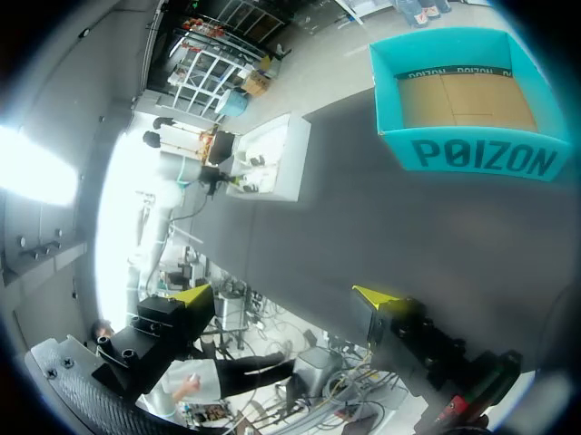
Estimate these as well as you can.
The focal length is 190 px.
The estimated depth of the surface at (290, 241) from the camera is 24.1 in.
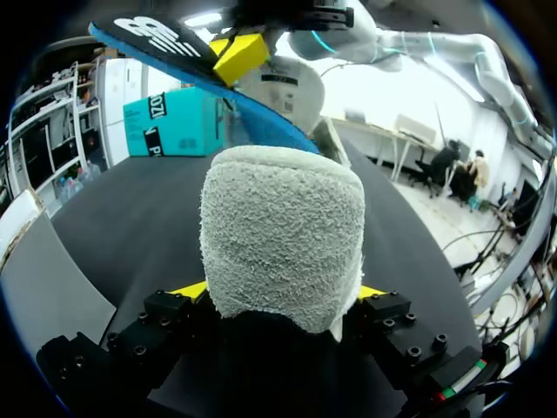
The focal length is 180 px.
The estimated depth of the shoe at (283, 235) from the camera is 2.3 in.
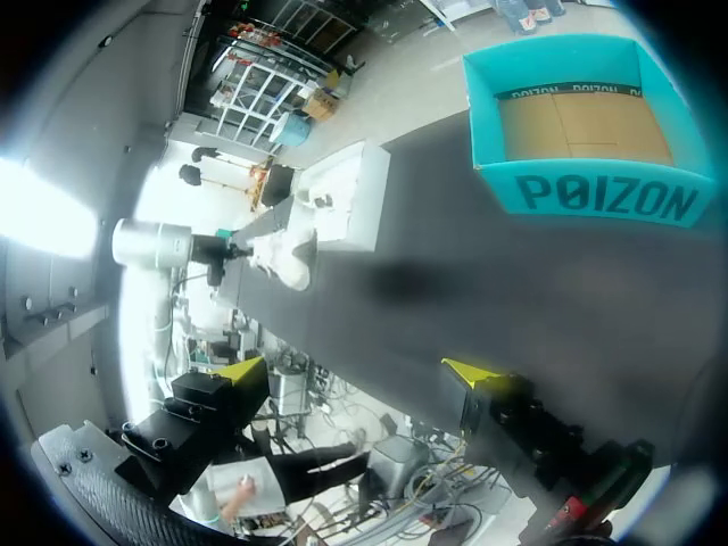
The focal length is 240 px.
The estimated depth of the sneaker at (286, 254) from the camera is 14.0 in.
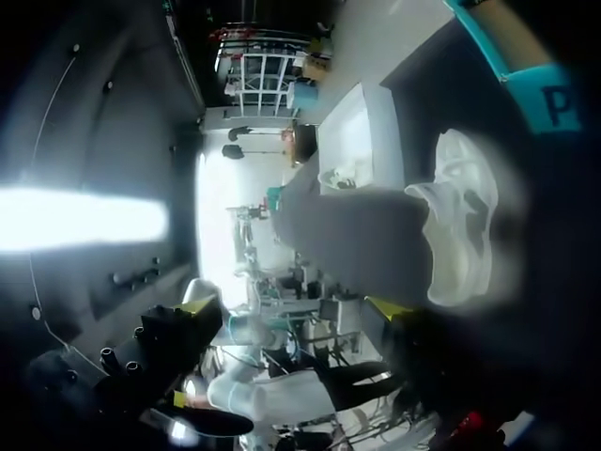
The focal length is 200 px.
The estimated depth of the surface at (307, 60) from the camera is 89.5 in.
